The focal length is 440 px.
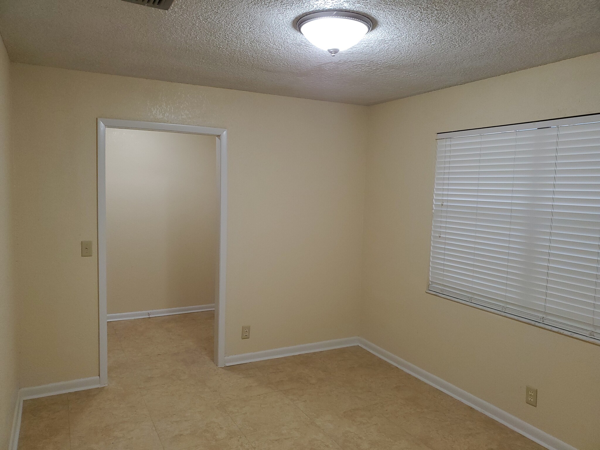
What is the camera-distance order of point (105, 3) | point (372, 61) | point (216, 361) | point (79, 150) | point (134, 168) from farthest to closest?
point (134, 168), point (216, 361), point (79, 150), point (372, 61), point (105, 3)

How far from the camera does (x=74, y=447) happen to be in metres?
2.72

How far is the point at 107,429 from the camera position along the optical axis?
2939mm

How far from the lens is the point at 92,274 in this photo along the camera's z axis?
11.3ft

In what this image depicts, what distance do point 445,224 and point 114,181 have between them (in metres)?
3.64

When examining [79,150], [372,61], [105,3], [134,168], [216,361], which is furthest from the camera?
[134,168]

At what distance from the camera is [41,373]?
3.34 meters

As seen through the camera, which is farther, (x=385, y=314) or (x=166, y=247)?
(x=166, y=247)

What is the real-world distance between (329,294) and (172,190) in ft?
7.69

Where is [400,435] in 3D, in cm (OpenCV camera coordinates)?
(67, 141, 296)

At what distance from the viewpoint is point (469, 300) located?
11.2 feet

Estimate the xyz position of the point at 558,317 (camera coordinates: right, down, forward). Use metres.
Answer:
(1.64, 0.59, 2.82)

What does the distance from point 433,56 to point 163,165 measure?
3.57 meters

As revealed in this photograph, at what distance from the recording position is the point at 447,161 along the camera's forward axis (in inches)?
141

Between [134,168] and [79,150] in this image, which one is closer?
[79,150]

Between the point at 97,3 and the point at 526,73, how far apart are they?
260 centimetres

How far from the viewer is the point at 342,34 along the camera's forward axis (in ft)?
7.11

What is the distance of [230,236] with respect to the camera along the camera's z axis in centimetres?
395

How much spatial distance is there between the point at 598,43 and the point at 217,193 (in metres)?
2.89

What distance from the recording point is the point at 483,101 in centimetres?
325

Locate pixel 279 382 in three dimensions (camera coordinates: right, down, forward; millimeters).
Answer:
(-170, 1314, 3701)

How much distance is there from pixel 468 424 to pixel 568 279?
1.22 meters

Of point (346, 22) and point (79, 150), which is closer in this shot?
point (346, 22)
